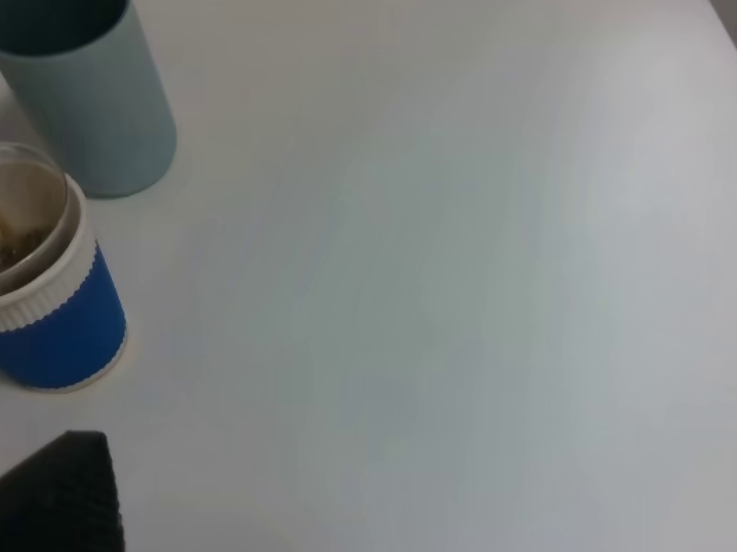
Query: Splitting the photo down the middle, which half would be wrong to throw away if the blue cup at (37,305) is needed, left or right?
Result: left
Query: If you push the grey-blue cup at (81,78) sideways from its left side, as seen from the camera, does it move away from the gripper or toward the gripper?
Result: toward the gripper
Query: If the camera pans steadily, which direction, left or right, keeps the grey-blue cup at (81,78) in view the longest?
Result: left
